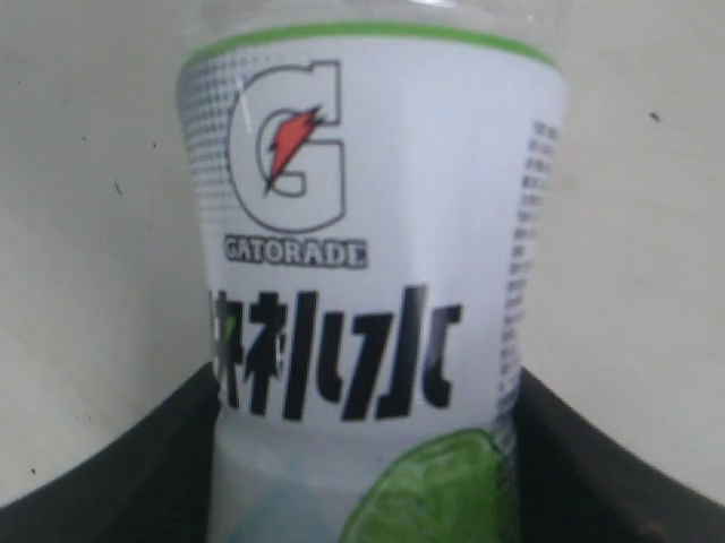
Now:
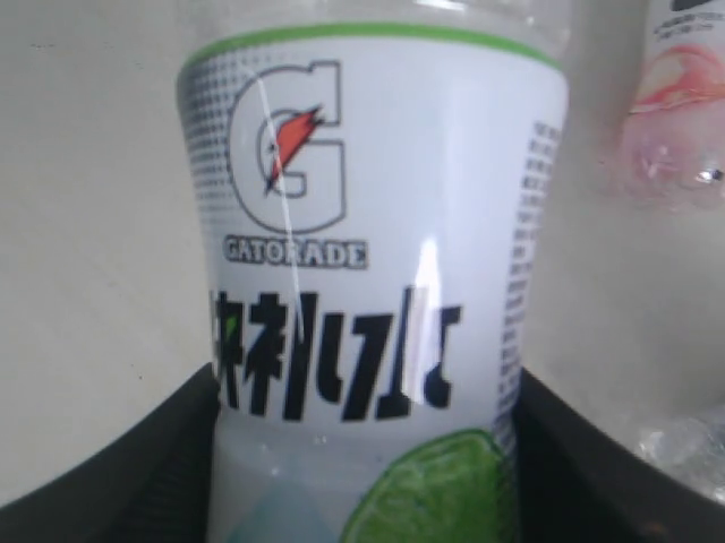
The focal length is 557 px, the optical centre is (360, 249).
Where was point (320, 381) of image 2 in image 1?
moved
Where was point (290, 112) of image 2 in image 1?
moved
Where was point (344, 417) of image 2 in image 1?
moved
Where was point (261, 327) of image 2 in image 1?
moved
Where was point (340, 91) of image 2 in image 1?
moved
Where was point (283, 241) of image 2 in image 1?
moved
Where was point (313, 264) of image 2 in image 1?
moved
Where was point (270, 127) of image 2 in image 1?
moved
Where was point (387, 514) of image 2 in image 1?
moved
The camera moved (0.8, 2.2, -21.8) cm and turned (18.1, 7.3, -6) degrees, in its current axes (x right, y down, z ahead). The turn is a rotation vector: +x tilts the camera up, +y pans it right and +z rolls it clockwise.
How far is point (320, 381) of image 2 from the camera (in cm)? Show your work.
In image 1: it moved, so can't triangulate
Depth ~ 8.4 cm
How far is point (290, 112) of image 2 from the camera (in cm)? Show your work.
In image 1: it moved, so can't triangulate
Depth ~ 8.1 cm
